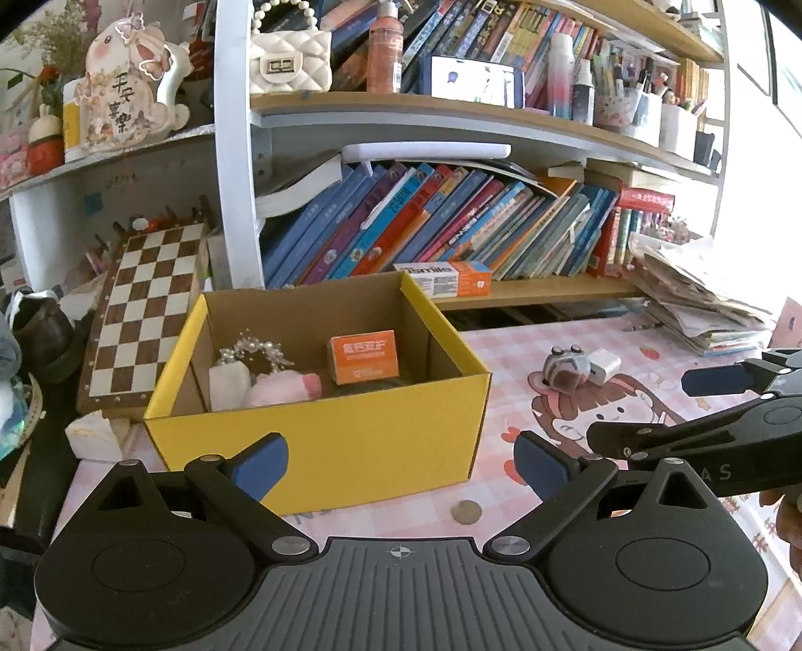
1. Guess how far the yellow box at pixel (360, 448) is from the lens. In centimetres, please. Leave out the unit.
25.3
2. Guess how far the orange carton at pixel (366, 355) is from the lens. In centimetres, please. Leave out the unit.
30.9
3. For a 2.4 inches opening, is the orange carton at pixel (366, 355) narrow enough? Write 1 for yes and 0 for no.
1
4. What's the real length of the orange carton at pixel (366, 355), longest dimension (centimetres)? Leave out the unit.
5.5
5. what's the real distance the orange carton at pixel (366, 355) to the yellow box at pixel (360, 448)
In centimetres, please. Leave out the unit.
8.5
